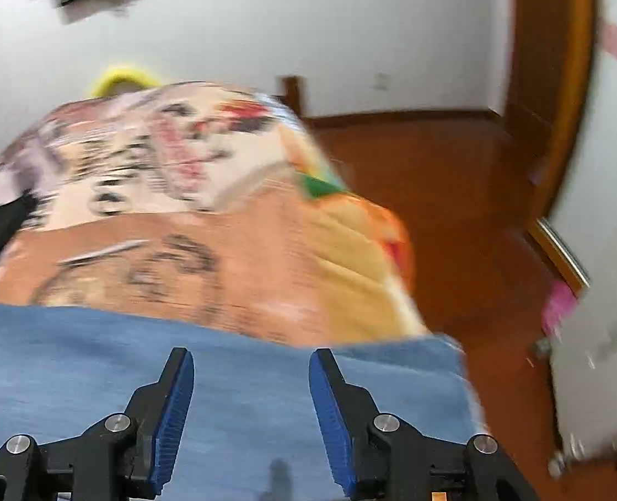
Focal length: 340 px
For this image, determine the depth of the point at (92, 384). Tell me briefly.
About 0.201 m.
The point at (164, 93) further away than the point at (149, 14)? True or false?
false
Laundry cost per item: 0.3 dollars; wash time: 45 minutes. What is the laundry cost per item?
The laundry cost per item is 0.3 dollars.
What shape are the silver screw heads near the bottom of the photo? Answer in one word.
Round
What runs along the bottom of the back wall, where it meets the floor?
It is a brown baseboard.
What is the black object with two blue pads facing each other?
It is a gripper with two fingers.
